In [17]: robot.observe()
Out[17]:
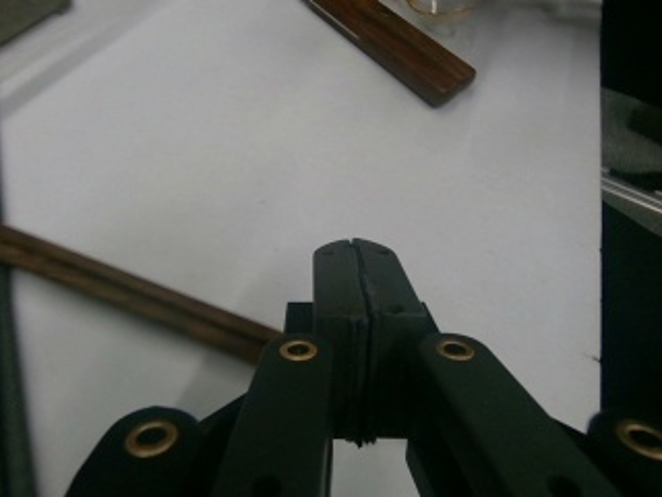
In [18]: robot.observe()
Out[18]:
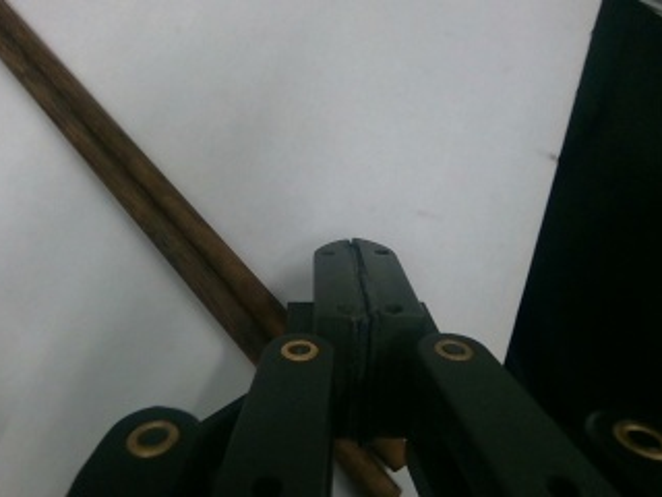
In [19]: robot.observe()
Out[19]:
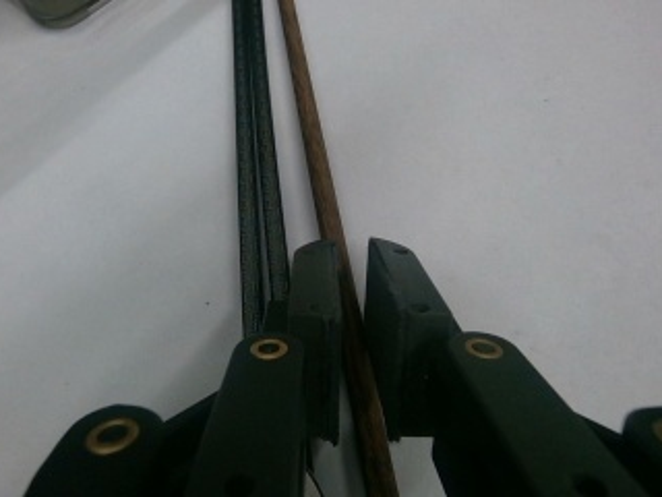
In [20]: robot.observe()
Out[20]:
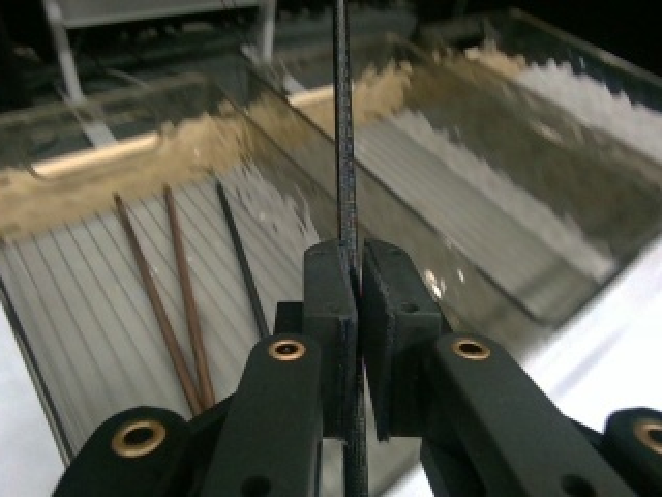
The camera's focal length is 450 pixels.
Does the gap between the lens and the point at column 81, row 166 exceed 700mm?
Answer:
no
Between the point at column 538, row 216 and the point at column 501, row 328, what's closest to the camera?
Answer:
The point at column 501, row 328 is nearer.
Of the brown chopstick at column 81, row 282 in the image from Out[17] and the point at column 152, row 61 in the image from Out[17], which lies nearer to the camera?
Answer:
I'd say the brown chopstick at column 81, row 282 in the image from Out[17].
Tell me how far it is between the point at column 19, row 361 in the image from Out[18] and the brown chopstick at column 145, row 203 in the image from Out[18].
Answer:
Around 48mm, point to point.
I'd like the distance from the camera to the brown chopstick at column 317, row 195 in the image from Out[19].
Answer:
Estimated at 126mm.
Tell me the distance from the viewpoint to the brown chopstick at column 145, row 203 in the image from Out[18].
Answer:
117mm, roughly.
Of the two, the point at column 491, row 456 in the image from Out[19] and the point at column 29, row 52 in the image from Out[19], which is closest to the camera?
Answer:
The point at column 491, row 456 in the image from Out[19] sits closer.
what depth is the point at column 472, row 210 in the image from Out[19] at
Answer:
Maybe 128mm.
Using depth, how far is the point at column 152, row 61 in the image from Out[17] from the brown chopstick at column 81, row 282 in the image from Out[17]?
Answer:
They're about 117mm apart.
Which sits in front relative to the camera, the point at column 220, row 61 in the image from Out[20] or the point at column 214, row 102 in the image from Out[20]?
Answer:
Should be the point at column 214, row 102 in the image from Out[20].
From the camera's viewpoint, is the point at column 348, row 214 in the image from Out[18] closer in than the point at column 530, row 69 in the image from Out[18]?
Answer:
yes
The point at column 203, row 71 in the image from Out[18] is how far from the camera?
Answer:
Close to 132mm.
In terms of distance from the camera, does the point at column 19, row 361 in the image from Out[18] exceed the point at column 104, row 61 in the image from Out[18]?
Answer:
no
